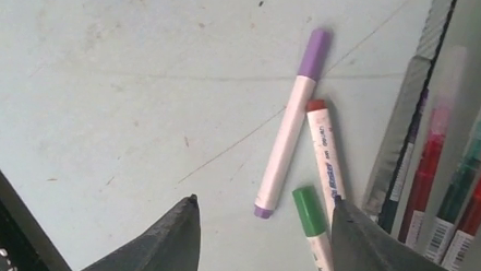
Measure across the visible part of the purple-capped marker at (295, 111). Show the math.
Physical size ≈ 12.2 cm
Opposite edges: (260, 216), (323, 30)
Apparent size = √((323 − 260)² + (216 − 30)²) = 196 px
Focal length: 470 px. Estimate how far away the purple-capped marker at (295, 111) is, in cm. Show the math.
Depth = focal length × physical size ÷ apparent size = 470 × 12.2 ÷ 196 = 29.3 cm
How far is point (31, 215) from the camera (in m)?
0.32
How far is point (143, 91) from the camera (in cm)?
30.8
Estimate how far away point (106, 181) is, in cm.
31.0
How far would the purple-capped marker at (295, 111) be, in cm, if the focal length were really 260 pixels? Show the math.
Depth = focal length × physical size ÷ apparent size = 260 × 12.2 ÷ 196 = 16.2 cm
